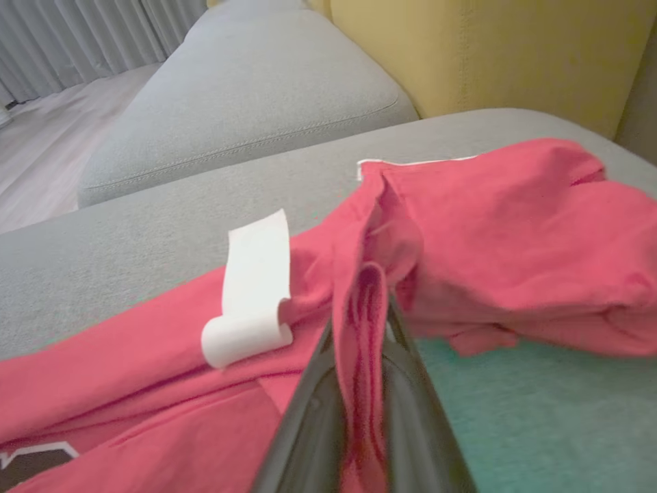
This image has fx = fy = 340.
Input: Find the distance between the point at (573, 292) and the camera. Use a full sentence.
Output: The estimated depth of the point at (573, 292) from the camera is 11.6 cm.
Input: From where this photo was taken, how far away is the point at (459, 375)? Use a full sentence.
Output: Measured from the camera, the point at (459, 375) is 14.2 cm away.
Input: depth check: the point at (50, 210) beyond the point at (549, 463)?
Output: Yep
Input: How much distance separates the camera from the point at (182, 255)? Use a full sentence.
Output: The camera is separated from the point at (182, 255) by 24.5 cm.
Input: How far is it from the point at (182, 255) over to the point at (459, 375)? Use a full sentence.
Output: Taking depth into account, the point at (182, 255) and the point at (459, 375) are 19.6 cm apart.
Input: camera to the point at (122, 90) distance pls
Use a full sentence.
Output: The depth at the point at (122, 90) is 260.6 cm.
